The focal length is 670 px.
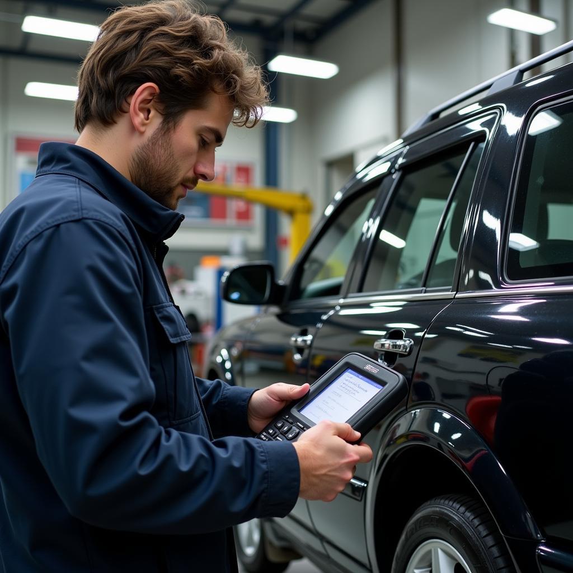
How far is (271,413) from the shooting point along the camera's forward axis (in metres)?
1.46

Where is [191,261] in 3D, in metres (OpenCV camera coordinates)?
(-1.87, -0.49, 13.19)

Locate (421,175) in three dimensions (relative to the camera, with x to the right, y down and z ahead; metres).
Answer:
(0.43, -0.35, 2.13)

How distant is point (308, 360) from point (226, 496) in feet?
4.18

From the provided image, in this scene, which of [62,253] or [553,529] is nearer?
[62,253]

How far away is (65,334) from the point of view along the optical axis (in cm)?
89

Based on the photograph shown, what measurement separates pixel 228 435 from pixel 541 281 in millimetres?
772

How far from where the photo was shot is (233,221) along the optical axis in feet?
44.6

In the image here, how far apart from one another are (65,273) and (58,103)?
42.3ft

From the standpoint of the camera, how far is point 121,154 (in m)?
1.13

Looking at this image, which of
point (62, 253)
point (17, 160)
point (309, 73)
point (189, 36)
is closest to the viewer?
point (62, 253)

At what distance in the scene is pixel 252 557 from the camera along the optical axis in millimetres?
3166

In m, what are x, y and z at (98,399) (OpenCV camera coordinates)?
(-0.25, 0.15, 0.89)

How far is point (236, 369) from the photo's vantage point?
9.96 feet

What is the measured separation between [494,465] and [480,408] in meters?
0.12

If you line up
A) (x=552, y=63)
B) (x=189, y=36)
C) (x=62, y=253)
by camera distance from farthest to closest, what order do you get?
1. (x=552, y=63)
2. (x=189, y=36)
3. (x=62, y=253)

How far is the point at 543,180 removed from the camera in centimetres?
156

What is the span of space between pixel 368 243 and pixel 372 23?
10.0 meters

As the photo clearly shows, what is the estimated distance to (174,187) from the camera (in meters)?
1.19

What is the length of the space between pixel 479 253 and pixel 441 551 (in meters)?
0.69

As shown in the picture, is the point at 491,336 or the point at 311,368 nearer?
the point at 491,336

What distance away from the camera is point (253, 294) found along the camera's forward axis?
2.79 metres

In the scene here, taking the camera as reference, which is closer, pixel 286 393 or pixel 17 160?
pixel 286 393
